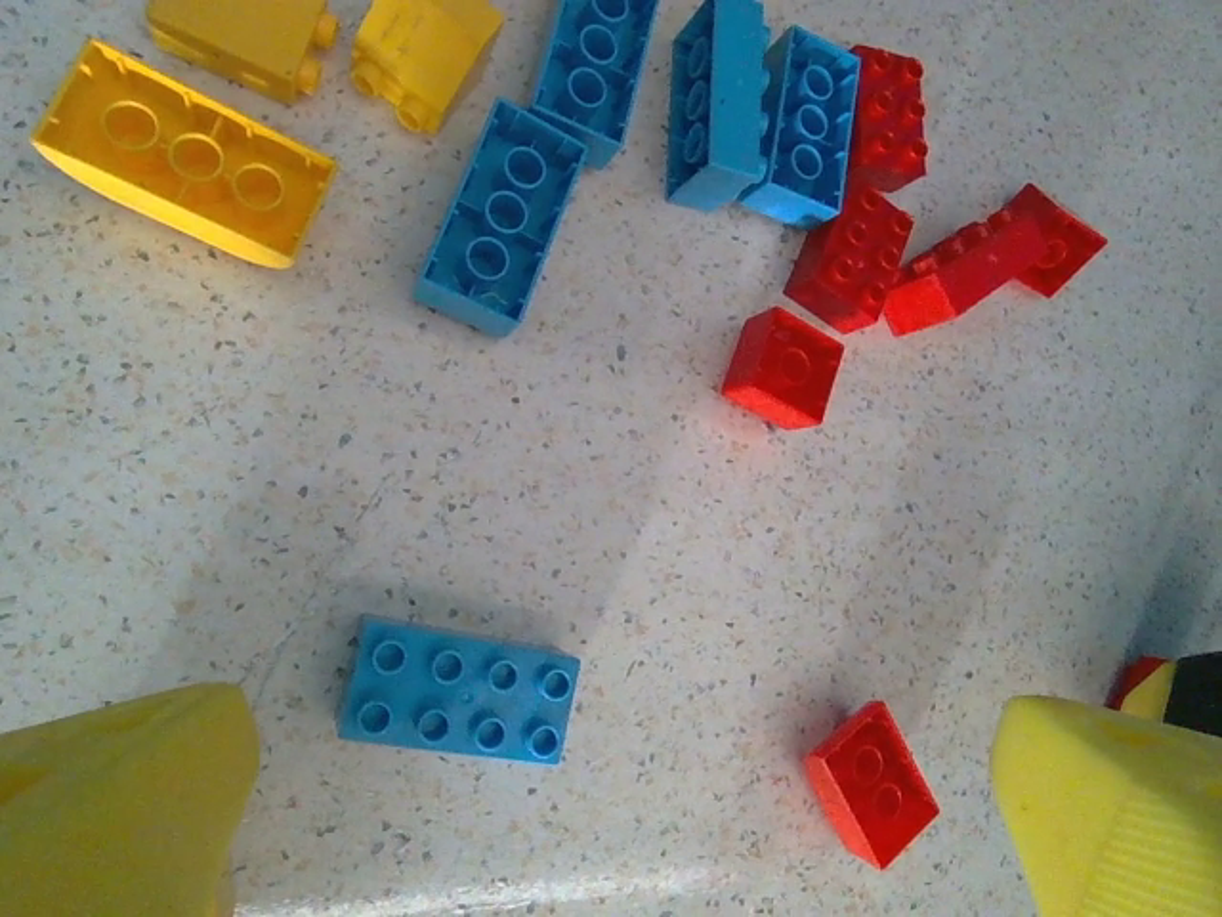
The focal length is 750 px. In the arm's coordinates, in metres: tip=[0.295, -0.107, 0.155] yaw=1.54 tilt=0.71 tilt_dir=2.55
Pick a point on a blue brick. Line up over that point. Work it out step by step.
Blue brick: at (461, 690)
Going straight down, the gripper lands at: (438, 625)
Gap right in the picture ≈ 0.007 m
Gap up in the picture ≈ -0.018 m
Picture right, in the arm's axes = (cos(yaw), sin(yaw)) = (cos(1.54), sin(1.54)) = (0.031, 1.000)
Picture up, in the arm's axes = (-sin(yaw), cos(yaw)) = (-1.000, 0.031)
Move = gap right * picture right + gap up * picture up = 0.007 * (0.031, 1.000) + (-0.018) * (-1.000, 0.031) = (0.018, 0.006) m
Target = tip + move = (0.295, -0.107) + (0.018, 0.006) = (0.313, -0.101) m
Distance to move = sqrt(0.018^2 + 0.006^2) = 0.019 m
Already lined up (within 0.02 m)? 0.019 < 0.02, so yes
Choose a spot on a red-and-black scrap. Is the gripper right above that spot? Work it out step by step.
Red-and-black scrap: at (1165, 681)
Going straight down, the gripper lands at: (438, 625)
Gap right in the picture ≈ 0.275 m
Gap up in the picture ≈ -0.032 m
Picture right, in the arm's axes = (cos(yaw), sin(yaw)) = (cos(1.54), sin(1.54)) = (0.031, 1.000)
Picture up, in the arm's axes = (-sin(yaw), cos(yaw)) = (-1.000, 0.031)
Move = gap right * picture right + gap up * picture up = 0.275 * (0.031, 1.000) + (-0.032) * (-1.000, 0.031) = (0.041, 0.274) m
Target = tip + move = (0.295, -0.107) + (0.041, 0.274) = (0.336, 0.167) m
Distance to move = sqrt(0.041^2 + 0.274^2) = 0.277 m
Lined up (within 0.02 m)? 0.277 >= 0.02, so no
